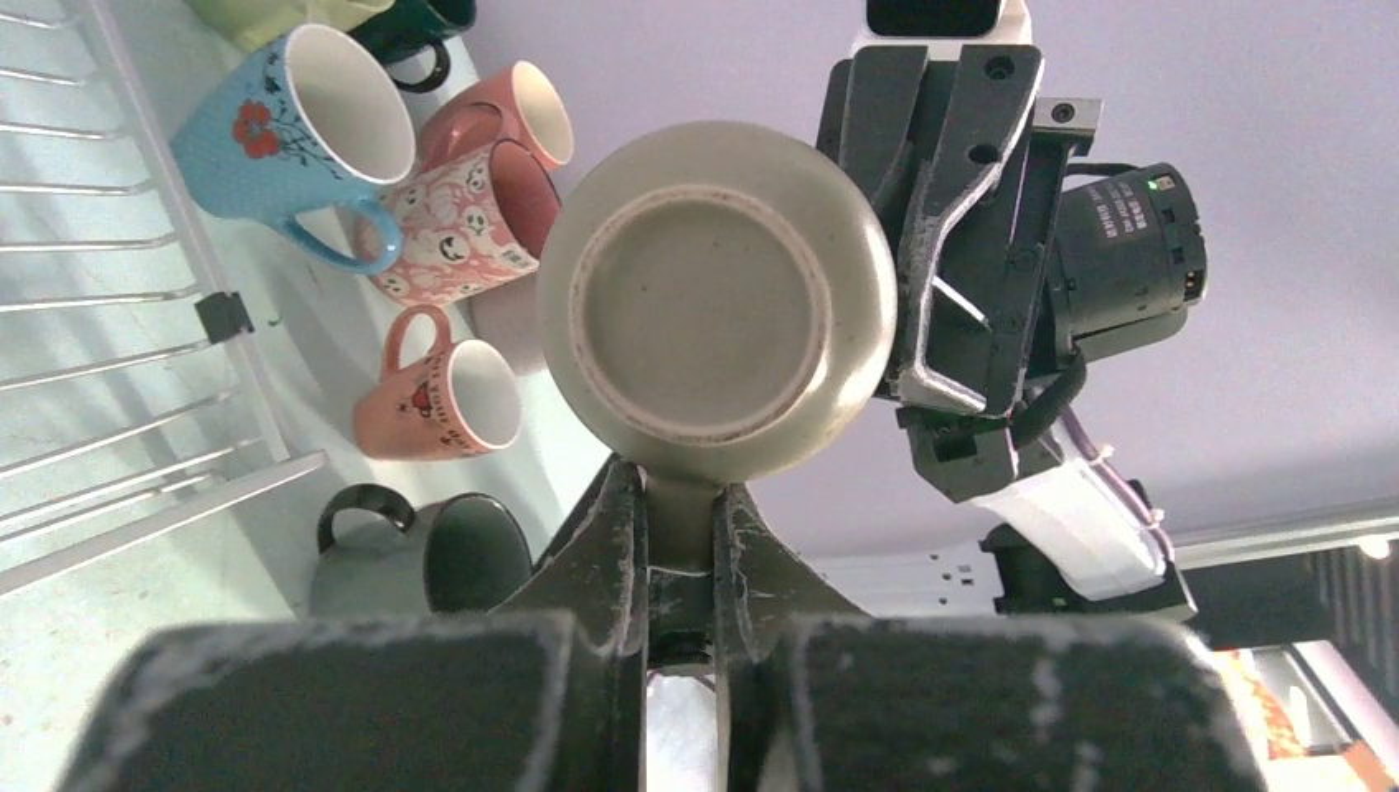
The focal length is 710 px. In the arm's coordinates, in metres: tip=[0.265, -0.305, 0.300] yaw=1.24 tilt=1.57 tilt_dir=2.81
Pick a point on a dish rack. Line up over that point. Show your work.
Dish rack: at (142, 444)
Where the gripper would land: left of the picture
Offset right in the picture: about 0.012 m
Offset up in the picture: about 0.109 m
Picture right, in the arm's axes = (cos(yaw), sin(yaw)) = (cos(1.24), sin(1.24)) = (0.325, 0.946)
Picture up, in the arm's axes = (-sin(yaw), cos(yaw)) = (-0.946, 0.325)
Move = offset right * picture right + offset up * picture up = 0.012 * (0.325, 0.946) + 0.109 * (-0.946, 0.325) = (-0.099, 0.047) m
Target = tip + move = (0.265, -0.305) + (-0.099, 0.047) = (0.166, -0.258) m
Distance to move = sqrt((-0.099)^2 + 0.047^2) = 0.110 m
Already lined up (within 0.02 m)? 0.110 >= 0.02, so no
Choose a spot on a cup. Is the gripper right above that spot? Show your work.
Cup: at (294, 144)
Where the gripper would land: left of the picture
Offset right in the picture: about -0.034 m, after correcting for the viewing angle (in raw pixels, the point is right of the landing spot)
Offset up in the picture: about 0.227 m
Picture right, in the arm's axes = (cos(yaw), sin(yaw)) = (cos(1.24), sin(1.24)) = (0.325, 0.946)
Picture up, in the arm's axes = (-sin(yaw), cos(yaw)) = (-0.946, 0.325)
Move = offset right * picture right + offset up * picture up = -0.034 * (0.325, 0.946) + 0.227 * (-0.946, 0.325) = (-0.226, 0.042) m
Target = tip + move = (0.265, -0.305) + (-0.226, 0.042) = (0.039, -0.263) m
Distance to move = sqrt((-0.226)^2 + 0.042^2) = 0.230 m
Lined up (within 0.02 m)? 0.230 >= 0.02, so no
